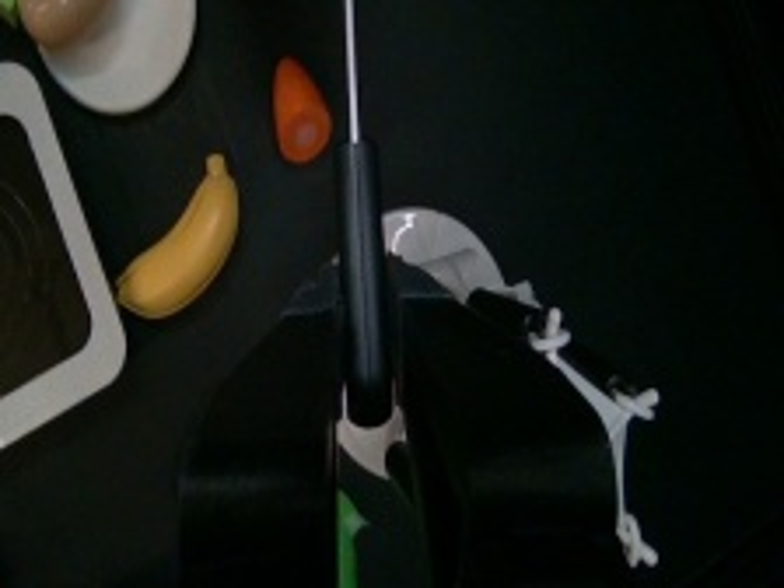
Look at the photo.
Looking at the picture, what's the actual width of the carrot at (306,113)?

3.2 centimetres

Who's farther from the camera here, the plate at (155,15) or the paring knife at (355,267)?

the plate

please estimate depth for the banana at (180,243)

32.5 centimetres

